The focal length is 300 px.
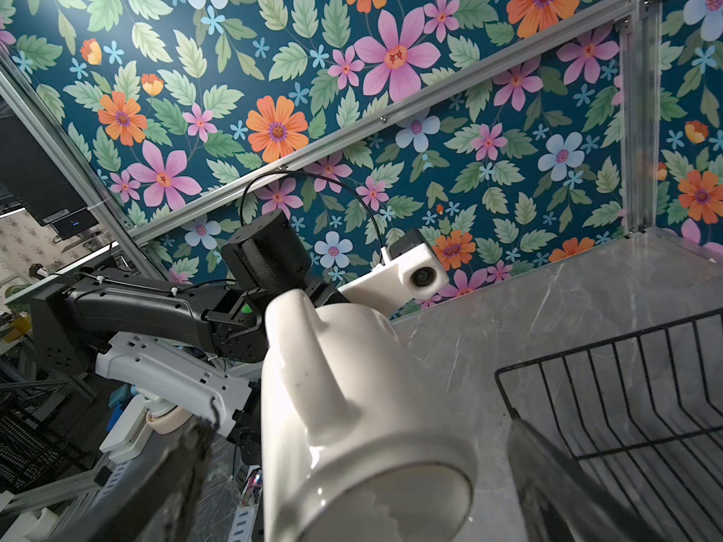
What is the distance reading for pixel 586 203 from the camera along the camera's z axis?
659mm

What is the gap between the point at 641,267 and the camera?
1.794 ft

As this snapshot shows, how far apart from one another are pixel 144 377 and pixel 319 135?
1.553ft

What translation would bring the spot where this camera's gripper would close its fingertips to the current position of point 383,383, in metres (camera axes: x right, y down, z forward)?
(0.011, -0.009, 0.018)

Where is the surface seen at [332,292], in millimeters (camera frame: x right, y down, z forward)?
(-21, 14, 225)

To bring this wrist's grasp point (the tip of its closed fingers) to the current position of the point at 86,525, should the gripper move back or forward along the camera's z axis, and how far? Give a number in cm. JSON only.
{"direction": "back", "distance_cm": 3.4}

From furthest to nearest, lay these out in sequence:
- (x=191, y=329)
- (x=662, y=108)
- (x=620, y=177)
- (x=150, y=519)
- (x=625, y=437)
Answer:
1. (x=620, y=177)
2. (x=662, y=108)
3. (x=625, y=437)
4. (x=191, y=329)
5. (x=150, y=519)

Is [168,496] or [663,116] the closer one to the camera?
[168,496]

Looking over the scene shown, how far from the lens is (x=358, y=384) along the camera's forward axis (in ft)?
0.368

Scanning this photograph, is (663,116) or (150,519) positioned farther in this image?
(663,116)

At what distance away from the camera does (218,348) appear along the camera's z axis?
1.095 feet

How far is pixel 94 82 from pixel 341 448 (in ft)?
2.484

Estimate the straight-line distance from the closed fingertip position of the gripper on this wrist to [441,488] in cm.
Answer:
4.1

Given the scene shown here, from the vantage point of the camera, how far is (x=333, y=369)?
0.119 metres

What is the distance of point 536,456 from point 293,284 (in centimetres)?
24.0

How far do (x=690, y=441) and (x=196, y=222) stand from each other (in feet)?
2.759

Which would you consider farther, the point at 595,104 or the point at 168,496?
the point at 595,104

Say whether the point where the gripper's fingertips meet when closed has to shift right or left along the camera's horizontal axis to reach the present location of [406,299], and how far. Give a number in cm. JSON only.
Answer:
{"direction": "right", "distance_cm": 4.2}

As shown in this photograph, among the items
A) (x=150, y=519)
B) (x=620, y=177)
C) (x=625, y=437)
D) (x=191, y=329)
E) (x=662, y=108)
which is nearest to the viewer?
(x=150, y=519)

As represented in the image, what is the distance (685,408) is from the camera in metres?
0.367

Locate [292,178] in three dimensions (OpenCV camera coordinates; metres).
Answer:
(-0.142, -0.183, 0.626)

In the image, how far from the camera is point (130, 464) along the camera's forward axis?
2.148 ft

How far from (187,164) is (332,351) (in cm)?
63.2

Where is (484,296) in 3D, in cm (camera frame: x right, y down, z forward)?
(25.9, 4.9, 64.8)

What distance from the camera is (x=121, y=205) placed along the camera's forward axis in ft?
2.093

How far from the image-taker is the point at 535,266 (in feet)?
2.378

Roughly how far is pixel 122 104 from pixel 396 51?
0.518 meters
